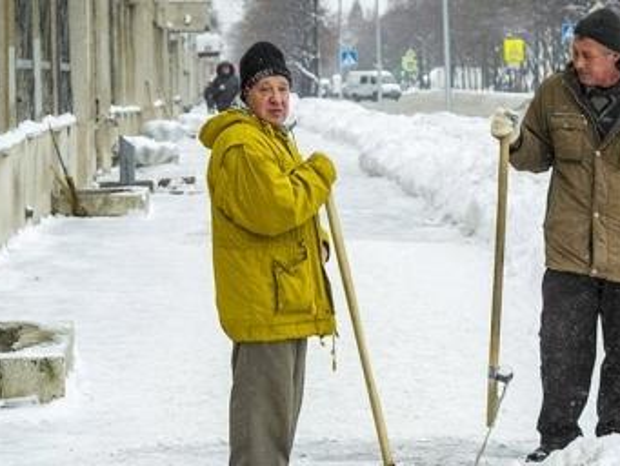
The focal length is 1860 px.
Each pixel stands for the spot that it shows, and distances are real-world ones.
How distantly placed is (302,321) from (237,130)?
0.56m

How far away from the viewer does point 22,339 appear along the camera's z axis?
8.43m

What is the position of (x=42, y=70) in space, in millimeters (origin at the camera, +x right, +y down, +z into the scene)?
(-2768, -1685, 19326)

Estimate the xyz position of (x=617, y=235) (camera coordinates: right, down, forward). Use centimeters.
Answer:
(99, 1, 602)

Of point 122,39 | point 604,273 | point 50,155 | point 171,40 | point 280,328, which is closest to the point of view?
point 280,328

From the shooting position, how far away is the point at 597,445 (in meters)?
5.59

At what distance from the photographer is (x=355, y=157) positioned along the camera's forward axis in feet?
107

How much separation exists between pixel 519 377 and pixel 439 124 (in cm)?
2884

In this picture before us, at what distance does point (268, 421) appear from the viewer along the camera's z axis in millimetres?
5212

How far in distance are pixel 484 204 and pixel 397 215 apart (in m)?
2.57

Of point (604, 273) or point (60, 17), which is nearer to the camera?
point (604, 273)

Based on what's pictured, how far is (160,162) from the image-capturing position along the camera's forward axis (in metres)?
29.3

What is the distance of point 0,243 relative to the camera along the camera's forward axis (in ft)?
47.9

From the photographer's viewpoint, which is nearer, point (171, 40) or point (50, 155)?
point (50, 155)

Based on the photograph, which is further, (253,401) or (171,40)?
(171,40)

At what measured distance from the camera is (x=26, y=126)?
54.8ft

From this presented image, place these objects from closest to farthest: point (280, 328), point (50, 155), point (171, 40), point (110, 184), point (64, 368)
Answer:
point (280, 328) < point (64, 368) < point (50, 155) < point (110, 184) < point (171, 40)

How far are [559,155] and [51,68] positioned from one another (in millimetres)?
14480

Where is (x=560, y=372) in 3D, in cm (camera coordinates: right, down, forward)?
(84, 47, 626)

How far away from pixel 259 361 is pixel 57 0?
16527 millimetres

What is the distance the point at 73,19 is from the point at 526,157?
16.4m

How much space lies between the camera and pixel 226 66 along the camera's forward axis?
34.2 meters

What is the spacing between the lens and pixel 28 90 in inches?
702
